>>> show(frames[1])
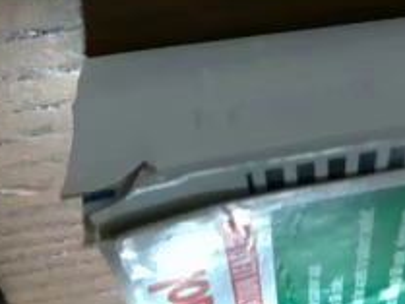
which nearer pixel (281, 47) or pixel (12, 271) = pixel (281, 47)
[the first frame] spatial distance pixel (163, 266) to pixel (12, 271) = 44 mm
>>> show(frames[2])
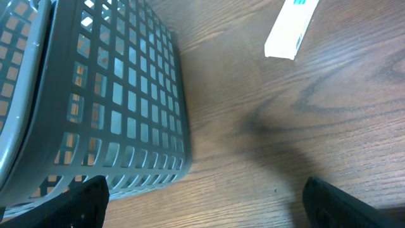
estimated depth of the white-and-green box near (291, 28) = 336 mm
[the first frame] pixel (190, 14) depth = 64 mm
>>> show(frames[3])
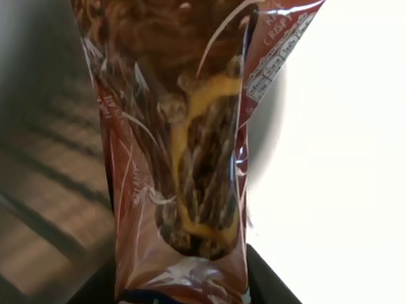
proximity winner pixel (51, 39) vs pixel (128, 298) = pixel (128, 298)
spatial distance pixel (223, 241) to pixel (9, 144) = 316 mm
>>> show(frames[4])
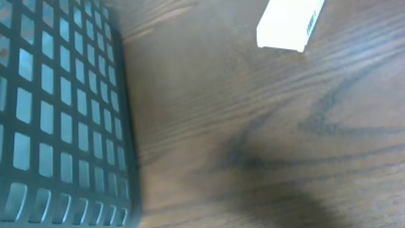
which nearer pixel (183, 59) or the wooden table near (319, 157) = the wooden table near (319, 157)
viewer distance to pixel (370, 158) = 298 mm
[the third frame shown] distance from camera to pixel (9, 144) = 315 mm
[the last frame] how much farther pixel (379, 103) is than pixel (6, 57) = 104 mm
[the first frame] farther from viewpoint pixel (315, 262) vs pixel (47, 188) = pixel (47, 188)
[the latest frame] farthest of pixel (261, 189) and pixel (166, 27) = pixel (166, 27)
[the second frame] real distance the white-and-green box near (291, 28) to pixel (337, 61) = 89 mm
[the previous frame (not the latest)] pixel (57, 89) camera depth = 352 mm
